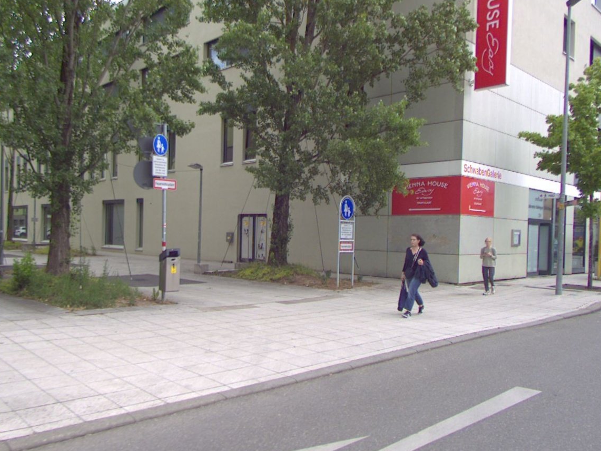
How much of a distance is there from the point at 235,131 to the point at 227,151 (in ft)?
4.32

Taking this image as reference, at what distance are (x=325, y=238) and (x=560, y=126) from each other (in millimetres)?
8542

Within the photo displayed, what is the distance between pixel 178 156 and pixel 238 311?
18.9 meters

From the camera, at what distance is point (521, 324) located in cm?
1018

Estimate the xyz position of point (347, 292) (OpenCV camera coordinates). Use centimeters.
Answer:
(119, 169, 1396)

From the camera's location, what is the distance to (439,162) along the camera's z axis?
707 inches

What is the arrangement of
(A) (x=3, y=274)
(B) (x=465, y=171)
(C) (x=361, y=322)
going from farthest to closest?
(B) (x=465, y=171) → (A) (x=3, y=274) → (C) (x=361, y=322)

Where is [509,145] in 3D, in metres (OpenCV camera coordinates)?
(7.32, -2.72, 19.83)

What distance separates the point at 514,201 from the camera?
799 inches

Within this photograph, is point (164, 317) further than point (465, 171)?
No

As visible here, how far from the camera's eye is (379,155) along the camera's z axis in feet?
48.6

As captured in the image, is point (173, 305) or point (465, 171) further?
point (465, 171)

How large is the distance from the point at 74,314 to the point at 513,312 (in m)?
9.11

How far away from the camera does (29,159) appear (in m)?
11.1

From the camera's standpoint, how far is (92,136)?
38.4 ft

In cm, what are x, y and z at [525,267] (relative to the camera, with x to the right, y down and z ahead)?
(840, 156, 2107)

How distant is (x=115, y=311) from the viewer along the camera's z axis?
8.95 m

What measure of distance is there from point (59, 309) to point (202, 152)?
59.6ft

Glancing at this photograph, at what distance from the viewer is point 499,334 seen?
911 cm

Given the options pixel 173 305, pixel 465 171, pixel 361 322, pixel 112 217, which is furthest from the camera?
pixel 112 217

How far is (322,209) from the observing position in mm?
21101

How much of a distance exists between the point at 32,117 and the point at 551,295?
45.2ft

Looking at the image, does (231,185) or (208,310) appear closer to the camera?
(208,310)
